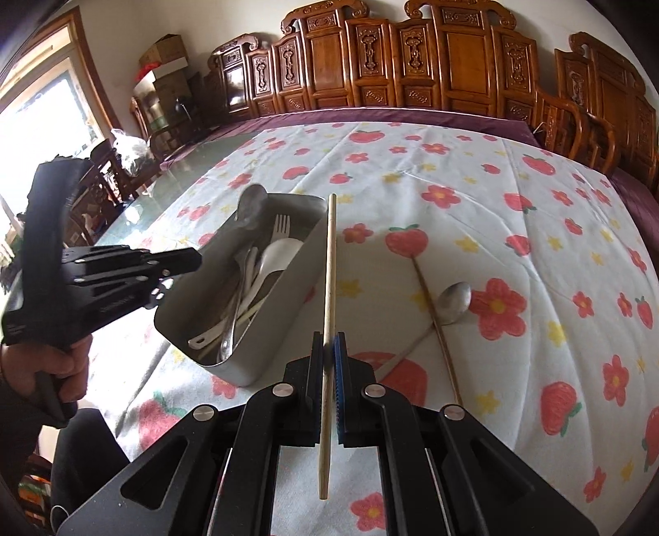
How far off is the spot at pixel [227, 210] from whoever took this picture?
=> roughly 0.410 meters
Estimate how far from the lens the spot at pixel [491, 224] is.
=> roughly 0.264 meters
I'd like the distance from the camera to the spot at pixel [147, 426].
=> roughly 0.188 meters
Taking 0.49 meters as the threshold, is the spot at pixel [422, 70] beyond it from the camera?
=> yep
